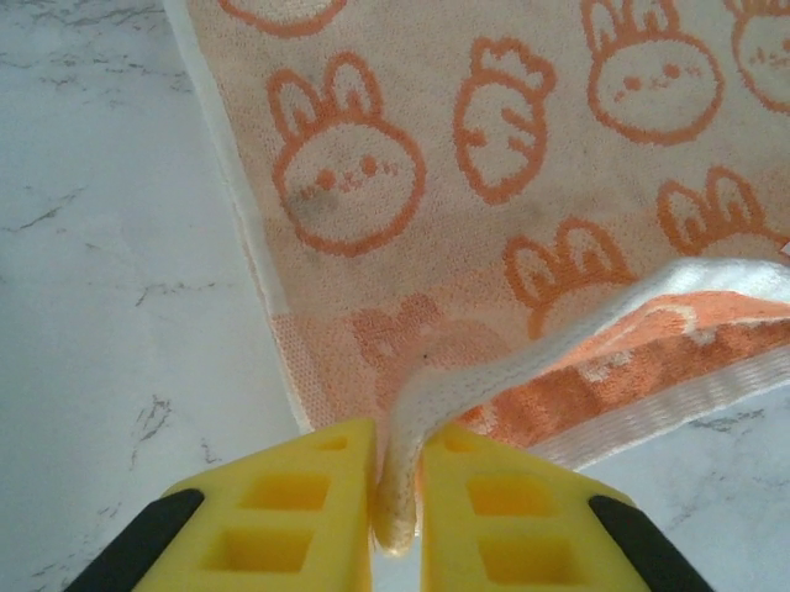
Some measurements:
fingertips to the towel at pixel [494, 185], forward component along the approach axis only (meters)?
0.094

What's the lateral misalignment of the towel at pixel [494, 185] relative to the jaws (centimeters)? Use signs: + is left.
-3.2

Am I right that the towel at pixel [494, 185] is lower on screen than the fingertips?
no

